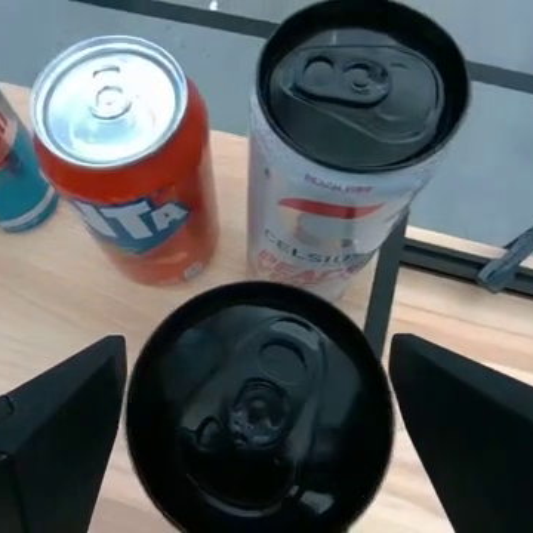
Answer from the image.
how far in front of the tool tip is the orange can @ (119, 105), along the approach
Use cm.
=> 7.6 cm
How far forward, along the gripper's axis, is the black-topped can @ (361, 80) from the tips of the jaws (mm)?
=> 36 mm
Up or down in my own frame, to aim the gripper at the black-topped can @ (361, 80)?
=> Up
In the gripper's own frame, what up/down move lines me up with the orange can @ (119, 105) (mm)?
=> 50 mm up
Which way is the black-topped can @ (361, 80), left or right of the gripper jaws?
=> Right
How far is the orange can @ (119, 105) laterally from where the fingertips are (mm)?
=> 44 mm left
